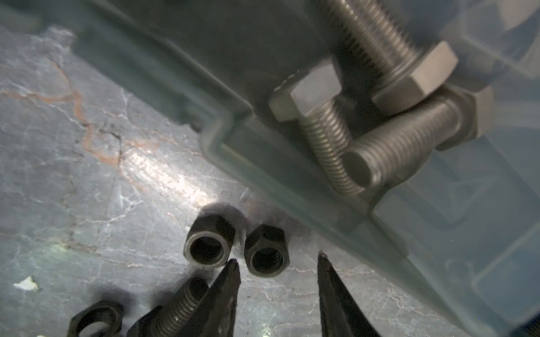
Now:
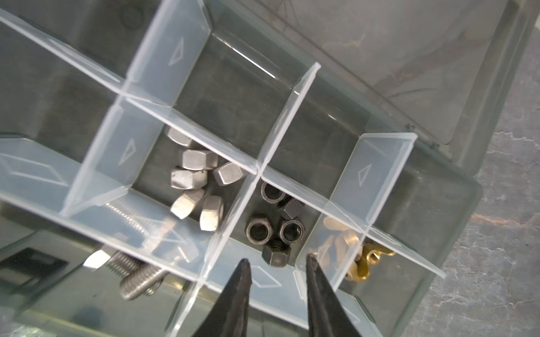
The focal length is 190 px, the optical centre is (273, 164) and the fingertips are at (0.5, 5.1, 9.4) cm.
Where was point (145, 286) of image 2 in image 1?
[407, 158]
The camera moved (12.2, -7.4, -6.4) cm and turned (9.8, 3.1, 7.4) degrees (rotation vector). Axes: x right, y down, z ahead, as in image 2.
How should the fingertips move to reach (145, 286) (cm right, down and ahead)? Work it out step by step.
Same point in image 1: (407, 158)
Lens distortion: small
Without the rotation = (407, 158) rotated by (-9.8, -3.1, -7.4) degrees = (393, 174)
Disparity in x = 393 - 145 = 248 px
Pixels from centre = 393 - 273 = 120 px
Depth = (focal length · move right - pixels from centre · move ahead) / disparity = (190 · 12.2 - 120 · (-6.4)) / 248 = (2318 - (-768)) / 248 = 3086 / 248 = 12.4 cm
Right of the camera ≈ -8.3 cm
Down from the camera ≈ 7.4 cm
From the fingertips = (right, down, depth) - fingertips = (-8.3, 7.4, 12.4) - (0.5, 5.1, 9.4) = (-8.8, 2.3, 3.0) cm
Is that point where the fingertips would close? no
